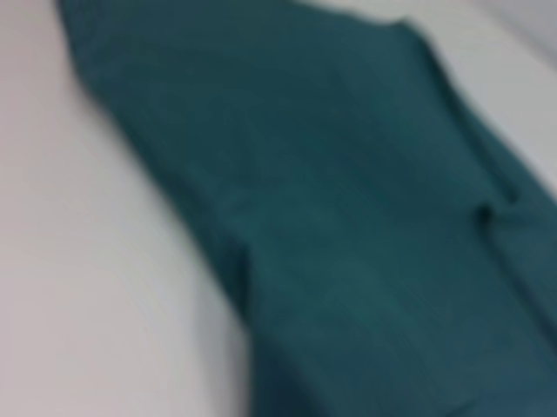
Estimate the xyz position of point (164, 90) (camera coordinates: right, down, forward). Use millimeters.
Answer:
(-92, -102, 449)

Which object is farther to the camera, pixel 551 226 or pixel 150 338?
pixel 551 226

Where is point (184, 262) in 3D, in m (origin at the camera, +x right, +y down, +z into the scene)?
(-0.054, 0.032, 0.329)

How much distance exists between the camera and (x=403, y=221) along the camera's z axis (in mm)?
441

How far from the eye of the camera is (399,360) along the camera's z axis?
1.074 feet

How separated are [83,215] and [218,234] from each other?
0.08m

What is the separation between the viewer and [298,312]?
0.32 metres

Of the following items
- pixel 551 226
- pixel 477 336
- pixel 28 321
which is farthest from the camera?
pixel 551 226

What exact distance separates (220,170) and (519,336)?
0.819 ft

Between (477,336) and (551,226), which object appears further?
(551,226)

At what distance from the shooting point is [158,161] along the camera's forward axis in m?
0.38

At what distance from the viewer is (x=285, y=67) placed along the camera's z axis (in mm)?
571

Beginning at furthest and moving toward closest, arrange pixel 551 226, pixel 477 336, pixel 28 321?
pixel 551 226 > pixel 477 336 > pixel 28 321

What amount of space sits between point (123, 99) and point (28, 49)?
9.0 centimetres

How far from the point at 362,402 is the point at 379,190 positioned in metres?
0.21

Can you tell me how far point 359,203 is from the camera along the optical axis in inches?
17.15

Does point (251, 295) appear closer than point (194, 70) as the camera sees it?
Yes

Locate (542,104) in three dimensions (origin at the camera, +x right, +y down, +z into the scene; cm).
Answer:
(42.8, -16.9, 84.9)

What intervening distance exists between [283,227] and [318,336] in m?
0.09

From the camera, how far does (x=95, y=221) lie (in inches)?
12.83

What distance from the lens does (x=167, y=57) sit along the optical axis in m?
0.49

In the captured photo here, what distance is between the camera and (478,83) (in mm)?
807

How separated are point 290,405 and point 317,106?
0.33 meters
